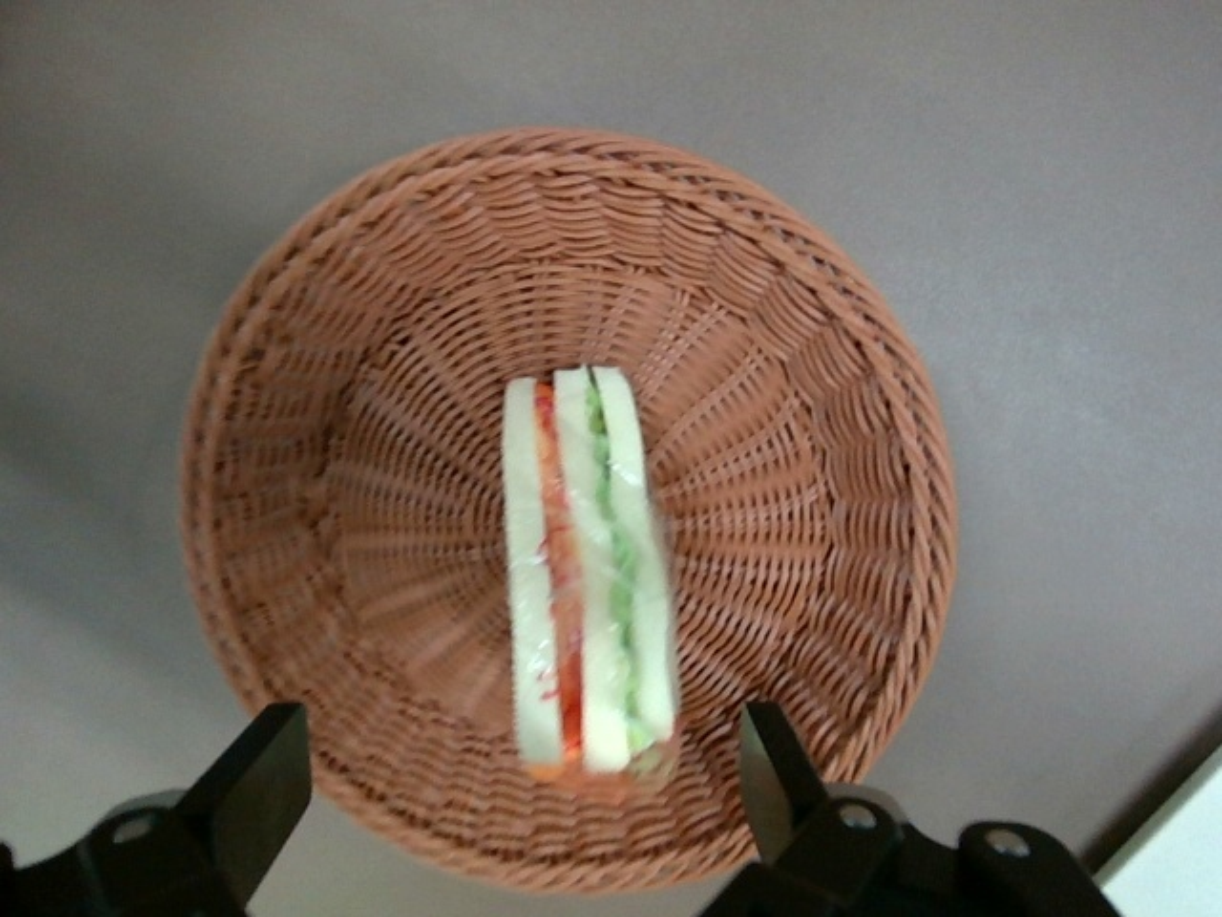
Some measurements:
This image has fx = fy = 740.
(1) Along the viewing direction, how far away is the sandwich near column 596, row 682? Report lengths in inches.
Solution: 8.3
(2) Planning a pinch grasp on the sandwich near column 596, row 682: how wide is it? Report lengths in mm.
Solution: 50
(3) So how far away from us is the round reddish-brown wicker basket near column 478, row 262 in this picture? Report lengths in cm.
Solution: 29.3
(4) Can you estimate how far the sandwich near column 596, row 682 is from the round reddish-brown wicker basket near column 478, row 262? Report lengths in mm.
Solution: 172
